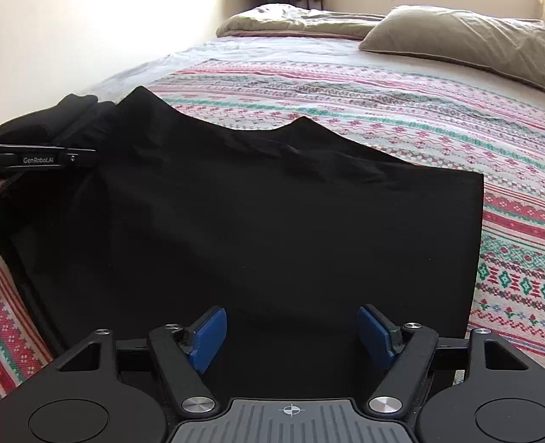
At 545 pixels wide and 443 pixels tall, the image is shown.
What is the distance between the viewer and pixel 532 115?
1.301 feet

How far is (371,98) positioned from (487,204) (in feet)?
0.893

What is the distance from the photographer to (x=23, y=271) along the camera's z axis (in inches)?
7.61

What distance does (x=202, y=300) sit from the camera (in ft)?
0.545

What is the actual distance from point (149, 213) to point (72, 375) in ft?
0.563

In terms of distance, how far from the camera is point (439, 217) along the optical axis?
19.0 centimetres

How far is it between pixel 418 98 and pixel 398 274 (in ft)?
1.259

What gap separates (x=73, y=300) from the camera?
0.566 feet

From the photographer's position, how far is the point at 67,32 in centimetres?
106.7

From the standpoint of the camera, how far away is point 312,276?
16.9cm

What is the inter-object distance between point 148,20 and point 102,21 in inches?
13.01

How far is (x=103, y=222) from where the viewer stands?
0.728ft

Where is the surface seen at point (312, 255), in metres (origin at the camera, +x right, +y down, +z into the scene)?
(0.023, 0.019, 0.180)

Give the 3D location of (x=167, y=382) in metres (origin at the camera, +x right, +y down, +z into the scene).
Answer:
(-0.025, 0.036, 0.064)

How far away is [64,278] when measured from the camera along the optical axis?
0.614 ft

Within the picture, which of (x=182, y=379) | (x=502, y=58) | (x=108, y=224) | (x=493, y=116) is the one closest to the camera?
(x=182, y=379)

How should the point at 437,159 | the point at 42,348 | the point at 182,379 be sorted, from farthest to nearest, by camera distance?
the point at 437,159 > the point at 42,348 > the point at 182,379

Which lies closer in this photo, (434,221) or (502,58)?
(434,221)

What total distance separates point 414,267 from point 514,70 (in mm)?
759

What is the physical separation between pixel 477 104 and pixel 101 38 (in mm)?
1663

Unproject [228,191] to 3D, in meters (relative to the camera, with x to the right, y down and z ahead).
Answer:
(-0.033, -0.022, 0.232)

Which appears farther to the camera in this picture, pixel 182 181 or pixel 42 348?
pixel 182 181
